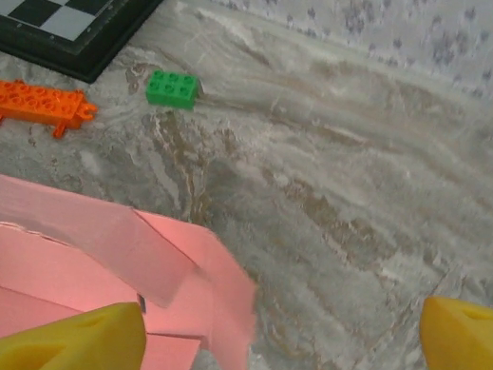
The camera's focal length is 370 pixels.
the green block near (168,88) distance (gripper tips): 342 millimetres
